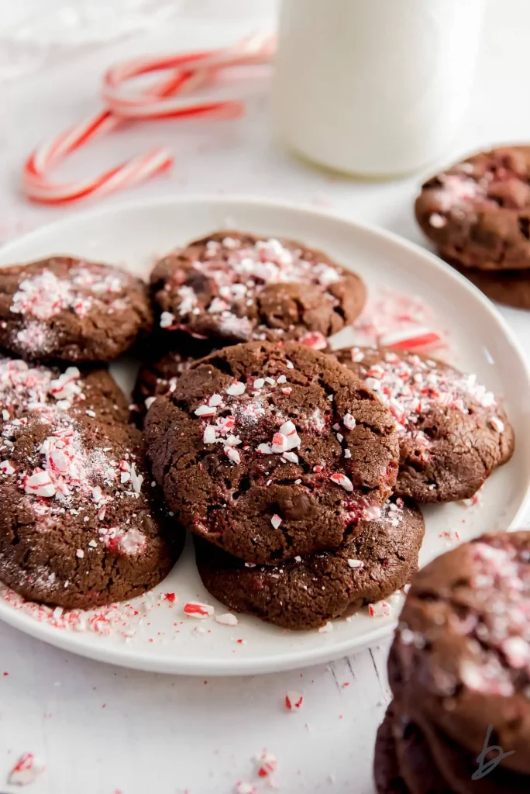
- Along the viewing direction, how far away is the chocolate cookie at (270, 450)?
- 35 cm
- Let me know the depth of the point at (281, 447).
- 35 cm
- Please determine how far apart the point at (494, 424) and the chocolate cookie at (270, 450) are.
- 8 cm
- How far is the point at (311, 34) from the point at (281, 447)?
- 19 cm
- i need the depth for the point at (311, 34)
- 46 cm
